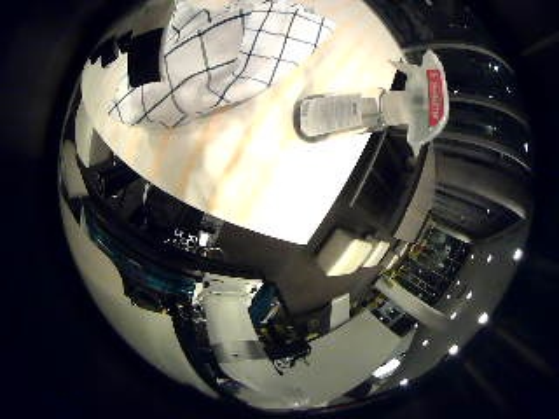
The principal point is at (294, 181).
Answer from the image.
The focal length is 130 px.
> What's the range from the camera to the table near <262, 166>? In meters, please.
Maybe 0.255 meters.
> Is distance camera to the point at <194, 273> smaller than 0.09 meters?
Nope.
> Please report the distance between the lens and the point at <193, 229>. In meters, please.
Around 0.231 meters.
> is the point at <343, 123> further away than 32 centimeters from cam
Nope.
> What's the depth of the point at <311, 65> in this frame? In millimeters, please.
Estimated at 250 millimeters.
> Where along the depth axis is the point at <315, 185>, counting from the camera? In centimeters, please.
Maybe 32.1 centimeters.
